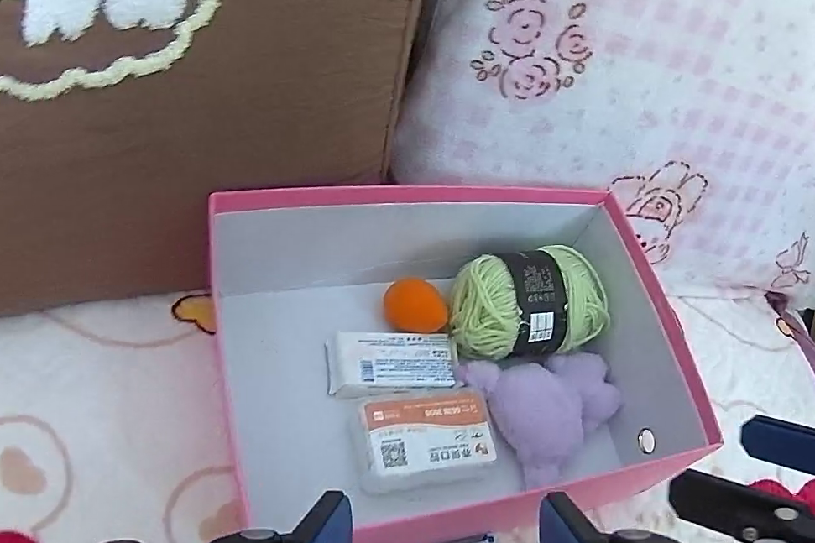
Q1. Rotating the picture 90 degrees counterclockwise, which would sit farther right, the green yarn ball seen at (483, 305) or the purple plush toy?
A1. the purple plush toy

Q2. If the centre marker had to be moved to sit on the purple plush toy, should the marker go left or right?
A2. right

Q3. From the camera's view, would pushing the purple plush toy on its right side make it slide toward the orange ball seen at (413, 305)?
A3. yes

